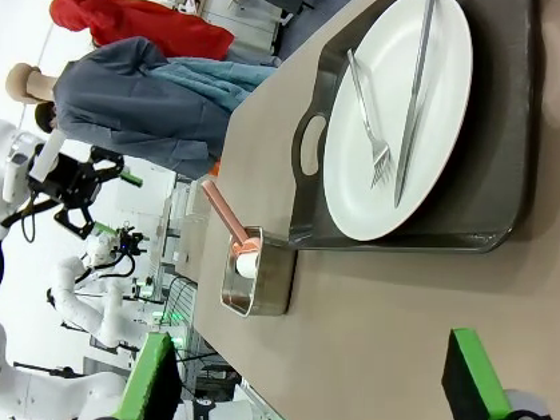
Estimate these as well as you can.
Answer this for the image: point [43, 3] closer to the camera than point [110, 68]?
[A] No
[B] Yes
Answer: A
I need the actual distance from point [390, 28] to point [321, 377], not the on-screen one.
[A] 394 mm
[B] 824 mm
Answer: A
I wonder if point [326, 186] is further away from the camera than point [27, 173].
[A] No
[B] Yes
Answer: A
